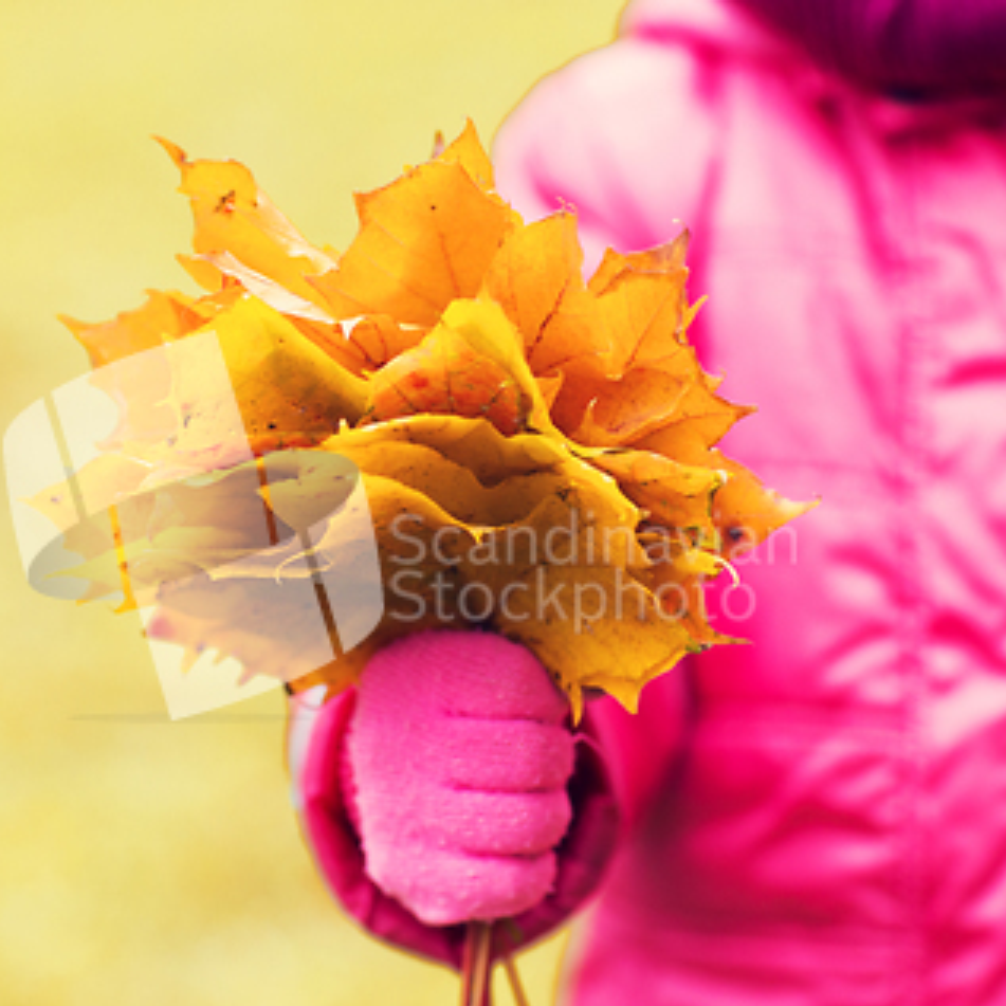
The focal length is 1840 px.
**Question:** I need to know if the pink mitten seen at (458, 775) is closer than 1m to the camera.
**Answer:** yes

**Question:** does the bunch of maple leaves seen at (430, 430) sit closer to the lens than the pink cuff seen at (388, 912) does
**Answer:** yes

**Question:** Of the surface at (303, 614) and the surface at (963, 242), which one is farther from the camera?
**Answer:** The surface at (963, 242) is further.

**Question:** What's the z-distance of the surface at (756, 337) from the camera in m?
**Answer:** Close to 0.583m.

**Question:** Tell me how far it is between the bunch of maple leaves seen at (430, 430) and the pink mitten seen at (458, 775). (in m)
**Answer:** The distance is about 0.110m.

**Question:** From this vantage point, how far off is the surface at (880, 677) in m?
**Answer:** Looks like 0.572m.

